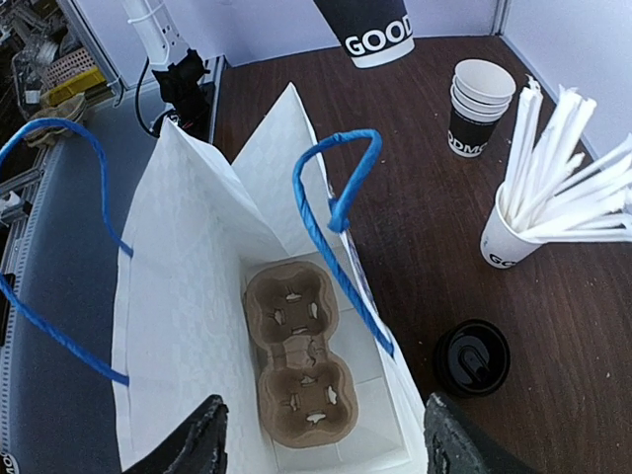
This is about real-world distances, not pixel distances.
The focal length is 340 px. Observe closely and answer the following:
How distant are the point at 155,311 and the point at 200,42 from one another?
2.386ft

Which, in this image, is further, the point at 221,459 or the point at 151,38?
the point at 151,38

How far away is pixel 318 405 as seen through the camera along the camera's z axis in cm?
36.7

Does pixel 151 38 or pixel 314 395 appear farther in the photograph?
pixel 151 38

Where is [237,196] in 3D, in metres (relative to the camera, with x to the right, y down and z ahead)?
(-0.066, -0.030, 0.257)

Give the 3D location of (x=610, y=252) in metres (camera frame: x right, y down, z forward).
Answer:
(0.463, 0.028, 0.396)

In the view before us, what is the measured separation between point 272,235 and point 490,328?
266 mm

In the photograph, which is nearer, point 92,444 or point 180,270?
point 180,270

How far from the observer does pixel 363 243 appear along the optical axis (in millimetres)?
457

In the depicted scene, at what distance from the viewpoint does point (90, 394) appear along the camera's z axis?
15.35 inches

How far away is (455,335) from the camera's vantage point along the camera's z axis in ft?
1.11

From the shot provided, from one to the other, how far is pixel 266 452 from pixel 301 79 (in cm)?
64.8

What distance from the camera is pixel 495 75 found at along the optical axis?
40.2 cm

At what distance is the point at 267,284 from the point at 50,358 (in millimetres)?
429

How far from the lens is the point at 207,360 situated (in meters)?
0.23

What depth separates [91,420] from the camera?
37.1 centimetres

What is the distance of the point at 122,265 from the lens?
0.558 feet
